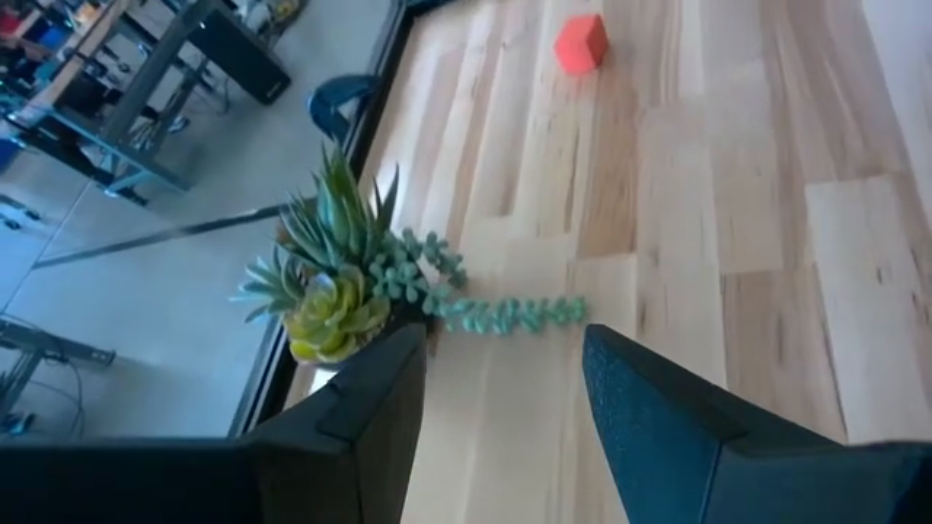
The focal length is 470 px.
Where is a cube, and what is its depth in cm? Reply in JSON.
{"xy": [580, 45], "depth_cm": 37.2}
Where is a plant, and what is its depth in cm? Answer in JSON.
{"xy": [335, 320], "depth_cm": 28.2}
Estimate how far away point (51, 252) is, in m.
4.083
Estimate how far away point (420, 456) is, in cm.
29.7
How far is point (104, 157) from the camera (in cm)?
331.2
